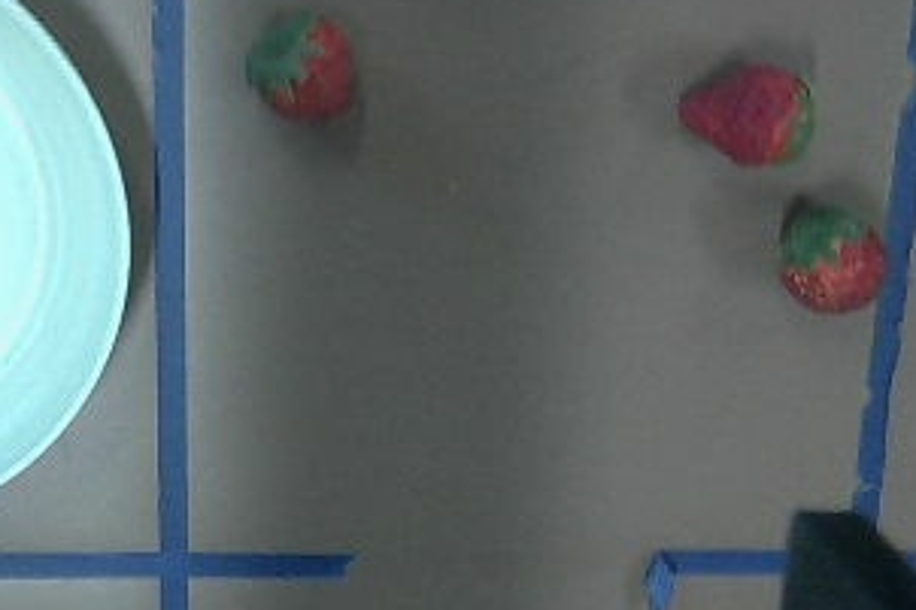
At a 0.8 inches opening, is the strawberry @ (x=750, y=110) too wide for the gripper fingers? Return a boolean.
True
Horizontally speaking, does the strawberry @ (x=750, y=110) need to move left or right to be in the middle of the image?
left
